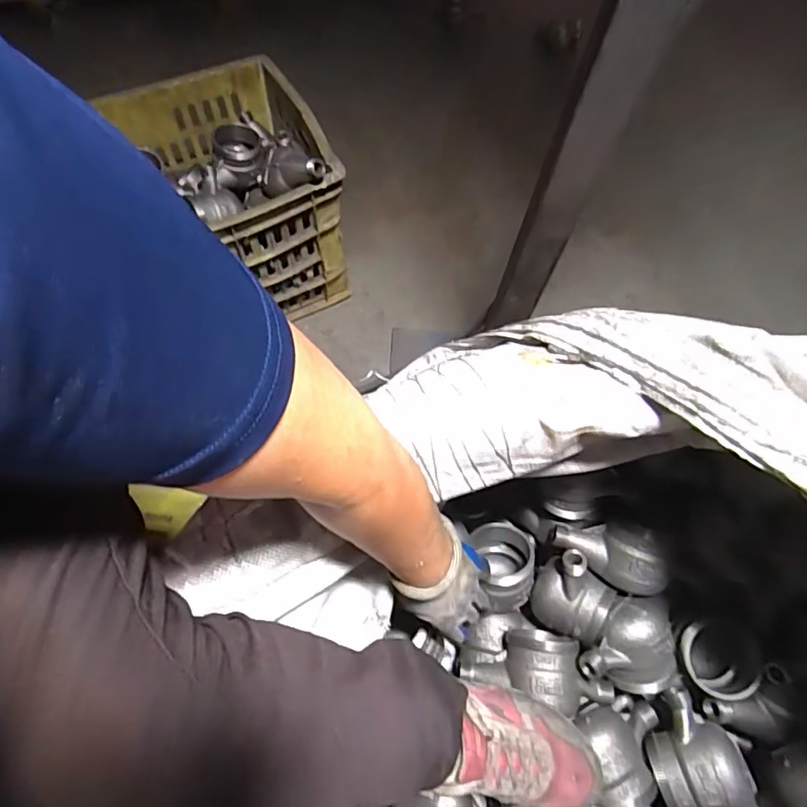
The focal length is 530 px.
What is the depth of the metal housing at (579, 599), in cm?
58.1
